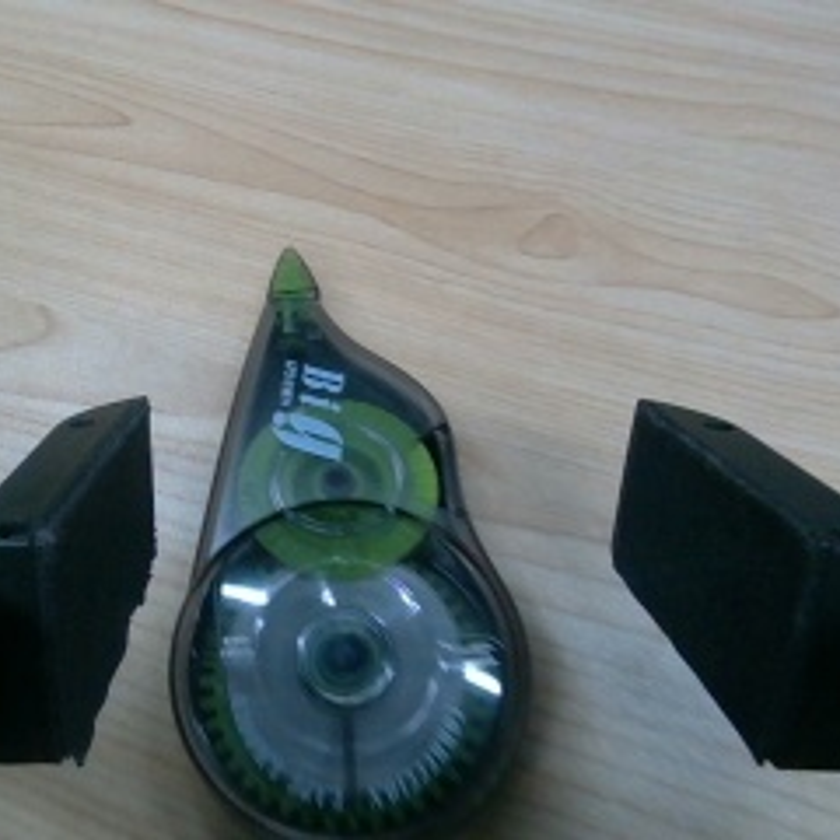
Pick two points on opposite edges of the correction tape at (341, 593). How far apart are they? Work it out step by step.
Physical span: about 4.7 cm
Edges: (204, 522), (513, 600)
Span in pixels = sqrt((513 - 204)^2 + (600 - 522)^2) = 319 px
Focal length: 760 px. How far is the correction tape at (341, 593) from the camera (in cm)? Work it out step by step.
Depth = focal length * physical span / span in pixels = 760 * 4.7 / 319 = 11.2 cm
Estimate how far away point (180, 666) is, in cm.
10.7
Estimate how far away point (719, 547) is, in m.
0.079
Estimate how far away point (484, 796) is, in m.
0.098
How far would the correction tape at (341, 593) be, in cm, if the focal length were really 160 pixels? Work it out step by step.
Depth = focal length * physical span / span in pixels = 160 * 4.7 / 319 = 2.4 cm
